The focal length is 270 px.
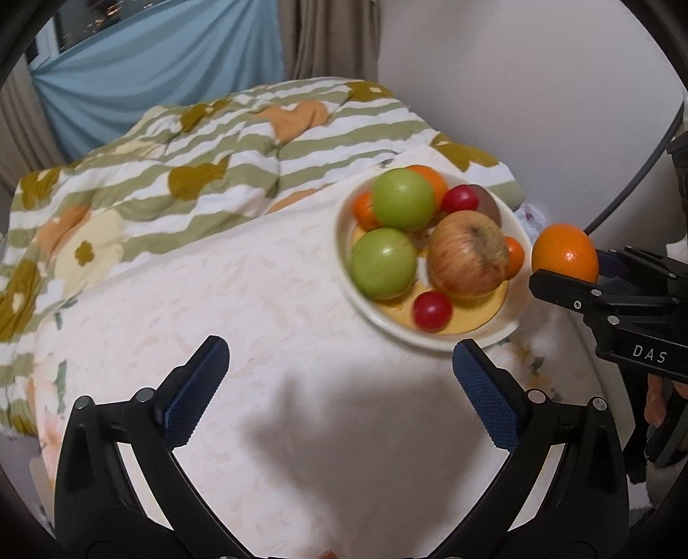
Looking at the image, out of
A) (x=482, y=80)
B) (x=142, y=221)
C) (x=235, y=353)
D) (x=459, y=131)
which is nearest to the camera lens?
(x=235, y=353)

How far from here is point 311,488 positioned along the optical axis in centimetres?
13.8

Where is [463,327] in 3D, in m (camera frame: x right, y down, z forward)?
(0.102, 0.054, 0.201)

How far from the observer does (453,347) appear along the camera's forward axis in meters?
0.167

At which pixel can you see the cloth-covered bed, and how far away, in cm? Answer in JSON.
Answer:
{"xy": [215, 301], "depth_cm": 21.9}

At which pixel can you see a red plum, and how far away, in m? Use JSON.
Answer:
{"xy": [432, 310], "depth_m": 0.183}

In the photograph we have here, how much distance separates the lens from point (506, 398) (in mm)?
64

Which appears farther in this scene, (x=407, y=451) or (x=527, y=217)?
(x=527, y=217)

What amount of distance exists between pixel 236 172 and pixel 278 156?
0.610 feet

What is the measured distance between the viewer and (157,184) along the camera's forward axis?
20.82 inches

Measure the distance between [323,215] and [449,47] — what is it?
34.01 inches

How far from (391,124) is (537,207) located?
50.8 centimetres

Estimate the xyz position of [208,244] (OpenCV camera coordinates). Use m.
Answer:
(-0.142, -0.020, 0.256)

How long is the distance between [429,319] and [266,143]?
0.604 meters

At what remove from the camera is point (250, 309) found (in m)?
0.216

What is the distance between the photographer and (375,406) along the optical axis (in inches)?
6.90

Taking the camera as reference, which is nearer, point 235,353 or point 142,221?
point 235,353

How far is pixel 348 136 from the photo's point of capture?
689 millimetres

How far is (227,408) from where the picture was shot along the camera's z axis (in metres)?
0.169
